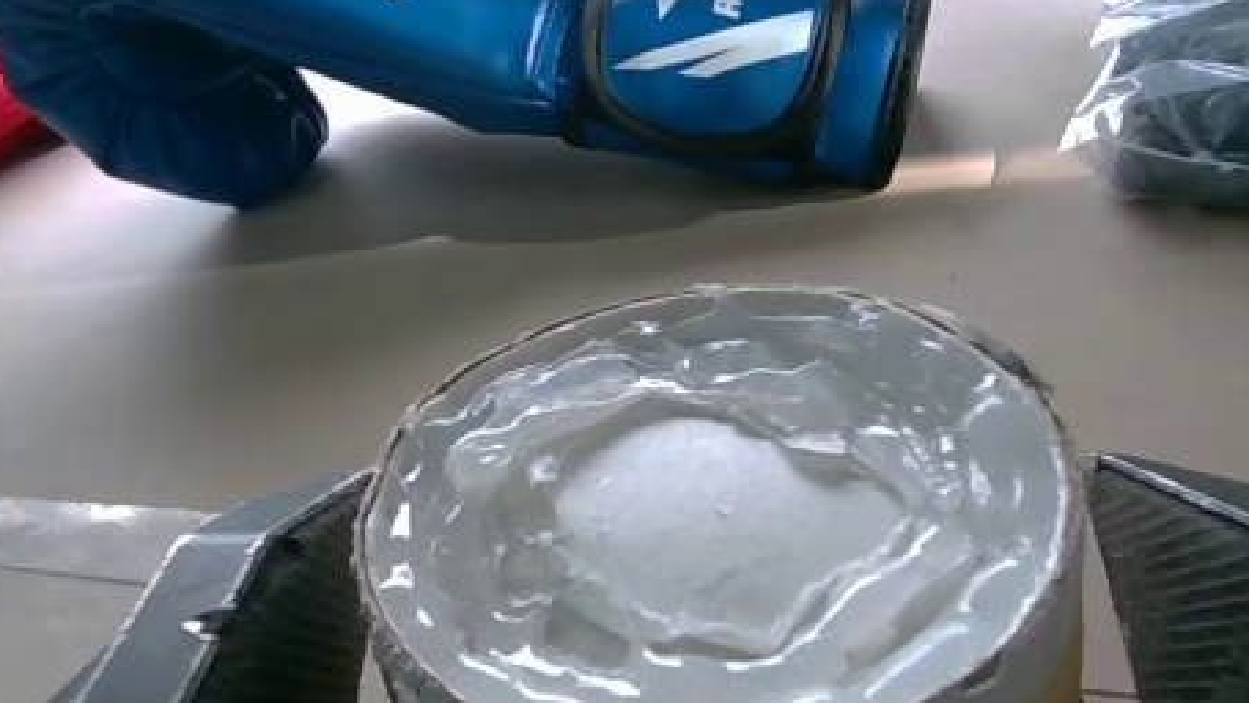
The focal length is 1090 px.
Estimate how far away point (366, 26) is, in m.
0.28
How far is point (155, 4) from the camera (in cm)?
28.8
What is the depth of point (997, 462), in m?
0.08
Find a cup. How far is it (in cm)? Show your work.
Location: (728, 657)
Edges: (387, 695), (1083, 652)
Apparent size = sqrt((1083 - 387)^2 + (695 - 652)^2) = 697 px
Physical size ≈ 4.8 cm
Distance = focal length * physical size / apparent size = 1090 * 4.8 / 697 = 7.5 cm
